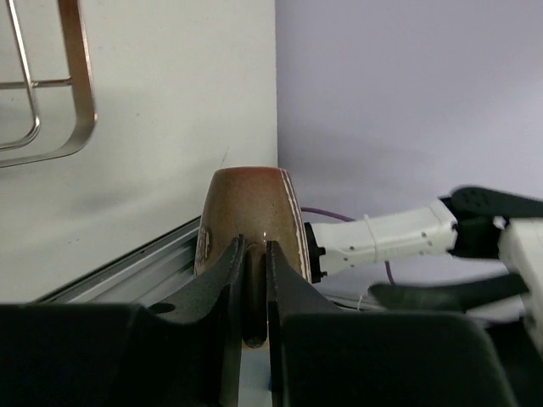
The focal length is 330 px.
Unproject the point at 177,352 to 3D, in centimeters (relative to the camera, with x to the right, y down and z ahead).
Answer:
(-1.4, 2.2, 5.0)

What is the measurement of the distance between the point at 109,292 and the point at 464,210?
437 millimetres

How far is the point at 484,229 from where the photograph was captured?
430mm

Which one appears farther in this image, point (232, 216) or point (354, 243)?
point (354, 243)

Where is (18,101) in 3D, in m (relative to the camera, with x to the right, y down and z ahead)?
(-0.179, -0.074, 0.234)

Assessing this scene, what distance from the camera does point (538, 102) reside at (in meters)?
0.564

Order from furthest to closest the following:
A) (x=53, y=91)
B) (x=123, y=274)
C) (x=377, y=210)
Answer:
(x=377, y=210), (x=123, y=274), (x=53, y=91)

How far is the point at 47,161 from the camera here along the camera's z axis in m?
0.257

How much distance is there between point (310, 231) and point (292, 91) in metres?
0.379

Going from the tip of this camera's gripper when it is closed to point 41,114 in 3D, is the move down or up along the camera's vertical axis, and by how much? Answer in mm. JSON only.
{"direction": "up", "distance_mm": 87}

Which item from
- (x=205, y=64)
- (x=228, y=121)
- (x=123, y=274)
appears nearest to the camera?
(x=123, y=274)

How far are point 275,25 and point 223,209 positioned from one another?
2.133ft

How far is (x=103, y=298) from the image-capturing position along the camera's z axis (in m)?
0.318

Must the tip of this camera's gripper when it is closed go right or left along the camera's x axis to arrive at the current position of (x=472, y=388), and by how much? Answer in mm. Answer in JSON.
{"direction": "right", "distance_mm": 24}

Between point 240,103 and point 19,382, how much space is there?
54.5 centimetres

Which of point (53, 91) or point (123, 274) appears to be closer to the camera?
point (53, 91)

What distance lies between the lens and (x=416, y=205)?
68.8 centimetres

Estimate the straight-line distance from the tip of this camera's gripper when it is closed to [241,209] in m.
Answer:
0.021

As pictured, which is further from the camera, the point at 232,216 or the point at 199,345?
the point at 232,216

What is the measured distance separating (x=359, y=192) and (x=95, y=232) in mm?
553

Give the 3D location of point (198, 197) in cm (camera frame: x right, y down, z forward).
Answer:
(-9.8, -1.0, 45.3)

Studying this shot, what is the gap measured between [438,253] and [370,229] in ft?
0.324

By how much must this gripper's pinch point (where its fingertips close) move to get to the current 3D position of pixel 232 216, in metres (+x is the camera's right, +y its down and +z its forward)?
(-0.013, -0.012, 0.011)

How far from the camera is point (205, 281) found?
95 millimetres

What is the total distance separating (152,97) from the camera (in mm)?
356

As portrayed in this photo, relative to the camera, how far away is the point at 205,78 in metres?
0.446

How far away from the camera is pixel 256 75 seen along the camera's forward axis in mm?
590
